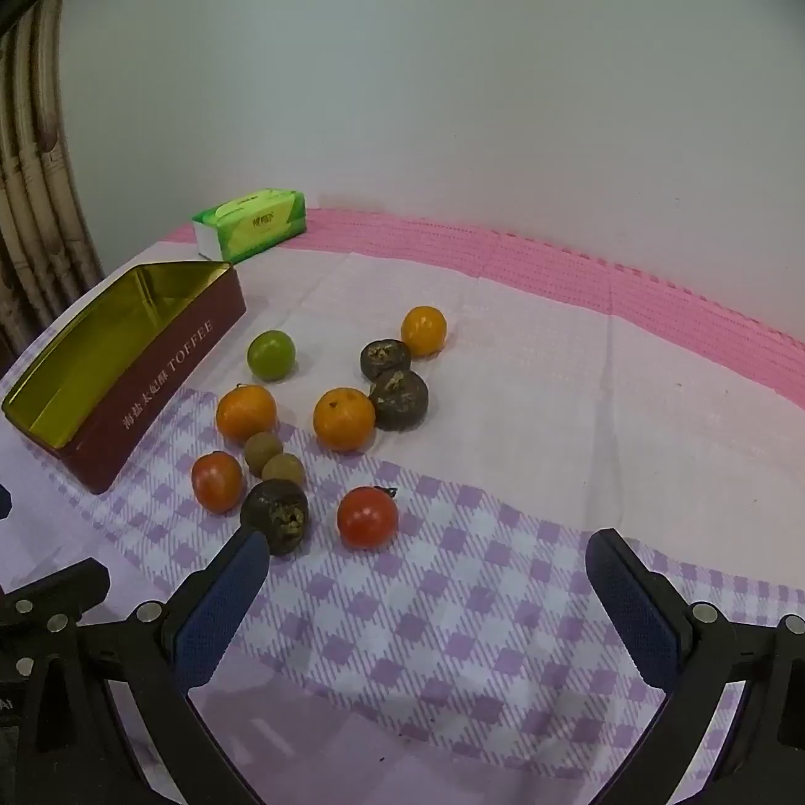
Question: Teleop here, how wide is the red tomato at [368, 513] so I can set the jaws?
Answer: Approximately 0.031 metres

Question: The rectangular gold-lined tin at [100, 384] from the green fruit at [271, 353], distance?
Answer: Approximately 0.202 metres

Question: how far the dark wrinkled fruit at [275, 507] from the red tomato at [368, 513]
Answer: Approximately 0.046 metres

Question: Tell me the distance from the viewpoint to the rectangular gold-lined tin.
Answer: Approximately 0.266 metres

